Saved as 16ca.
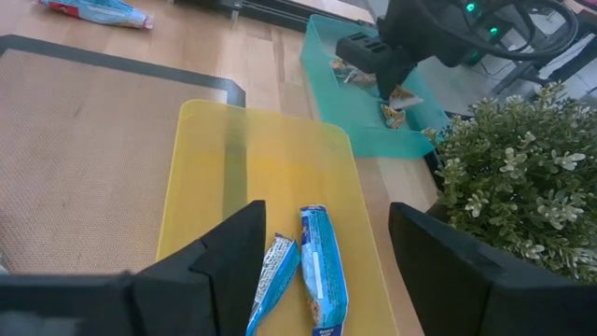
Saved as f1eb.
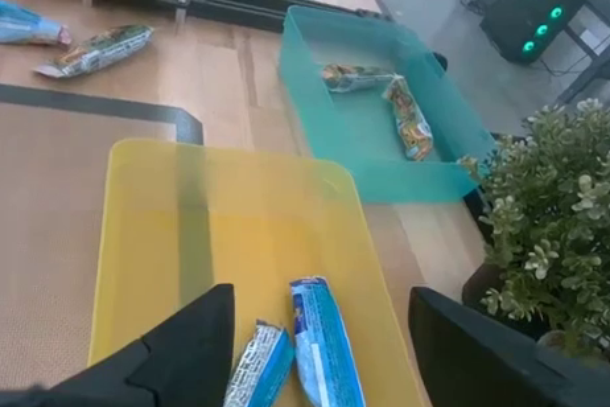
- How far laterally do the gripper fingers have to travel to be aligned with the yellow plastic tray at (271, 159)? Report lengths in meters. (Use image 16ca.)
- left: 0.045 m
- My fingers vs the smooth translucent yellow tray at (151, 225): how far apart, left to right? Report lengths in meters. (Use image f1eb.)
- left: 0.117 m
